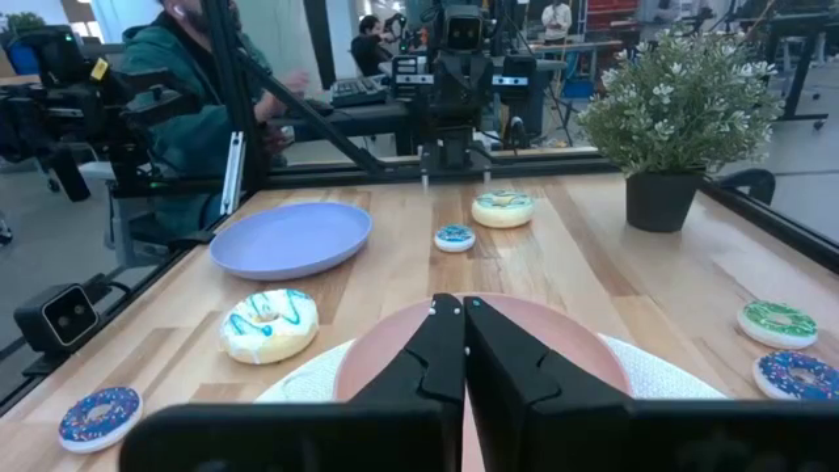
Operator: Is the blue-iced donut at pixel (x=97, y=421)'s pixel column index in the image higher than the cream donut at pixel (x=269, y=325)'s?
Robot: no
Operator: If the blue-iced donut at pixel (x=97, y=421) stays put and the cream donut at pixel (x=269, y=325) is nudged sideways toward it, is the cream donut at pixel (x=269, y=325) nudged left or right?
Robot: left
